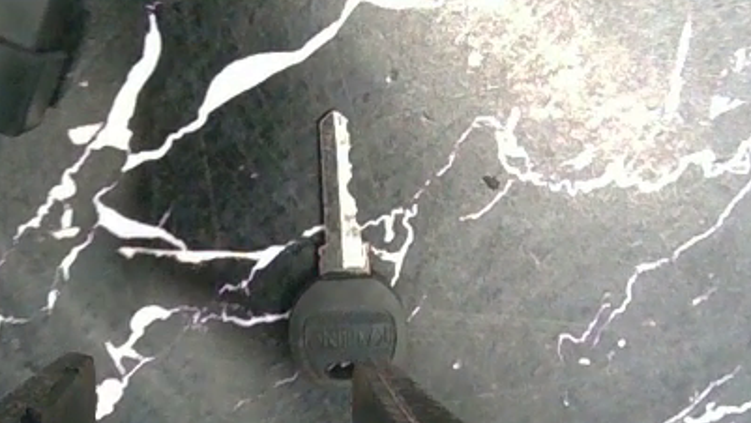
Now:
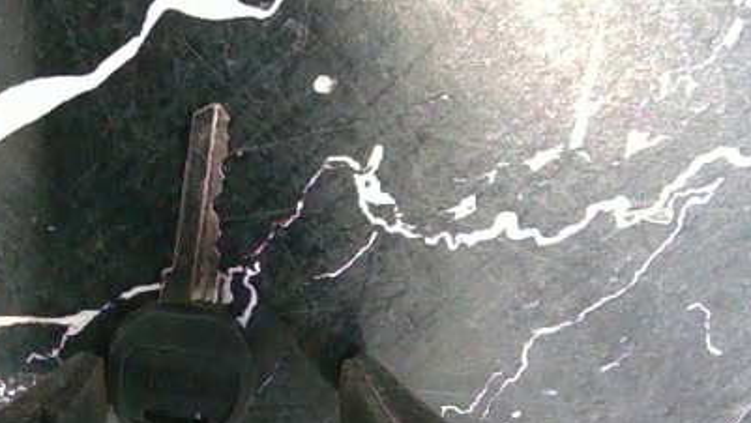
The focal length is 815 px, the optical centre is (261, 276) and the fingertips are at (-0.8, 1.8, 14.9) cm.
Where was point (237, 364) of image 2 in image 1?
[384, 310]
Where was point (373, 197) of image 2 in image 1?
[510, 151]
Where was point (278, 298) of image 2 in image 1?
[429, 236]
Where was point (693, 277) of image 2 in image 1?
out of view
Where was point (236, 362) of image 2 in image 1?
[383, 308]
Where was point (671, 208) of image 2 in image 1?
[748, 161]
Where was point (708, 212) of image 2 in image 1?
out of view
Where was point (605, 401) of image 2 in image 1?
[697, 331]
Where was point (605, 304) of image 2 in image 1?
[696, 243]
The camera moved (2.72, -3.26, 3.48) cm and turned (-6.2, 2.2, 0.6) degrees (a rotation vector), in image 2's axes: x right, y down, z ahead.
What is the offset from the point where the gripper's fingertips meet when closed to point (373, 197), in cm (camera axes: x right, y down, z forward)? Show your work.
Match in image 1: (510, 151)
Lens distortion: small
Corrected for the turn = (510, 151) rotated by (6.2, -2.2, -0.6) degrees = (480, 58)
Disparity in y = 58 − 197 = -139 px
Pixels from centre = 58 − 276 = -218 px
Depth = (focal length × move down − pixels from centre × move ahead) ÷ disparity = (815 × (-3.26) − (-218) × 3.48) ÷ (-139) = (-2656.9 − (-758.64)) ÷ (-139) = -1898.26 ÷ (-139) = 13.7 cm
Right of the camera = (x − centre x) × depth ÷ focal length = (373 − 261) × 13.7 ÷ 815 = 1.9 cm
Down from the camera = (y − centre y) × depth ÷ focal length = (197 − 276) × 13.7 ÷ 815 = -1.3 cm
Offset = (right, down, depth) − fingertips = (1.9, -1.3, 13.7) − (-0.8, 1.8, 14.9) = (2.7, -3.1, -1.2) cm
Is that point where the fingertips would close? no
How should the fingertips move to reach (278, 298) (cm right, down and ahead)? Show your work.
Match in image 1: (429, 236)
Lens distortion: small
Corrected for the turn = (429, 236) rotated by (6.2, -2.2, -0.6) degrees = (397, 146)
Disparity in y = 146 − 298 = -152 px
Pixels from centre = 146 − 276 = -130 px
Depth = (focal length × move down − pixels from centre × move ahead) ÷ disparity = (815 × (-3.26) − (-130) × 3.48) ÷ (-152) = (-2656.9 − (-452.4)) ÷ (-152) = -2204.5 ÷ (-152) = 14.5 cm
Right of the camera = (x − centre x) × depth ÷ focal length = (278 − 261) × 14.5 ÷ 815 = 0.3 cm
Down from the camera = (y − centre y) × depth ÷ focal length = (298 − 276) × 14.5 ÷ 815 = 0.4 cm
Offset = (right, down, depth) − fingertips = (0.3, 0.4, 14.5) − (-0.8, 1.8, 14.9) = (1.1, -1.4, -0.4) cm
Is that point where the fingertips would close? maybe
